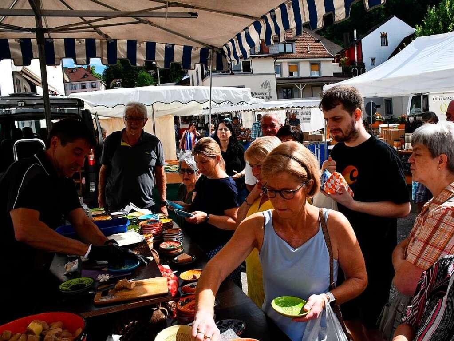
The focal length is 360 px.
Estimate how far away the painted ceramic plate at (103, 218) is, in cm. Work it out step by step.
Edges: (91, 219), (111, 217)
True size ≈ 19.9 cm
Apparent size = √((111 − 91)² + (219 − 217)²) = 20 px
Depth = focal length × true size / apparent size = 360 × 19.9 / 20 = 358.2 cm
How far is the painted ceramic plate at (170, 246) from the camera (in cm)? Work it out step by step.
Edges: (159, 245), (181, 245)
True size ≈ 16.7 cm
Apparent size = 181 − 159 = 22 px
Depth = focal length × true size / apparent size = 360 × 16.7 / 22 = 273.3 cm
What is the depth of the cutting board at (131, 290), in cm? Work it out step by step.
Edges: (94, 295), (168, 284)
True size ≈ 36.8 cm
Apparent size = √((168 − 94)² + (295 − 284)²) = 75 px
Depth = focal length × true size / apparent size = 360 × 36.8 / 75 = 176.6 cm
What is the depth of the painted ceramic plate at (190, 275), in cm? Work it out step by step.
Edges: (179, 276), (200, 274)
True size ≈ 13.5 cm
Apparent size = √((200 − 179)² + (276 − 274)²) = 21 px
Depth = focal length × true size / apparent size = 360 × 13.5 / 21 = 231.4 cm
